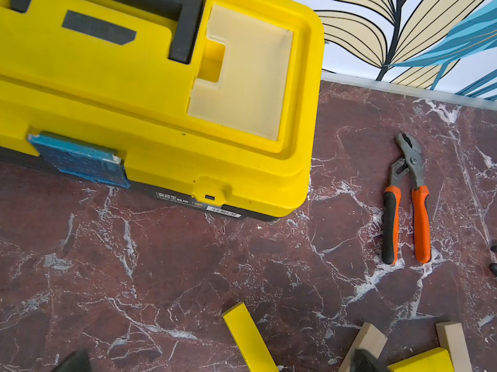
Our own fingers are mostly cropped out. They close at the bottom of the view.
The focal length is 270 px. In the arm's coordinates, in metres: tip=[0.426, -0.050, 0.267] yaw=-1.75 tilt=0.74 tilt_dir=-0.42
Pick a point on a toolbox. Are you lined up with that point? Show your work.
Toolbox: at (92, 96)
Going straight down, the gripper lands at: (175, 304)
Offset right in the image ≈ -0.071 m
Offset up in the image ≈ 0.139 m
Image right, in the arm's axes = (cos(yaw), sin(yaw)) = (cos(-1.75), sin(-1.75)) = (-0.178, -0.984)
Image up, in the arm's axes = (-sin(yaw), cos(yaw)) = (0.984, -0.178)
Move = offset right · image right + offset up · image up = -0.071 · (-0.178, -0.984) + 0.139 · (0.984, -0.178) = (0.149, 0.045) m
Target = tip + move = (0.426, -0.050) + (0.149, 0.045) = (0.575, -0.005) m
Length of the move = √(0.149² + 0.045²) = 0.156 m
Lined up (within 0.02 m)? 0.156 ≥ 0.02, so no
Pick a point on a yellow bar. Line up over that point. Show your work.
Yellow bar: at (422, 368)
Going straight down, the gripper lands at: (175, 304)
Offset right in the image ≈ 0.328 m
Offset up in the image ≈ -0.081 m
Image right, in the arm's axes = (cos(yaw), sin(yaw)) = (cos(-1.75), sin(-1.75)) = (-0.178, -0.984)
Image up, in the arm's axes = (-sin(yaw), cos(yaw)) = (0.984, -0.178)
Move = offset right · image right + offset up · image up = 0.328 · (-0.178, -0.984) + (-0.081) · (0.984, -0.178) = (-0.138, -0.308) m
Target = tip + move = (0.426, -0.050) + (-0.138, -0.308) = (0.288, -0.358) m
Length of the move = √((-0.138)² + (-0.308)²) = 0.338 m
Lined up before the move (within 0.02 m)? 0.338 ≥ 0.02, so no
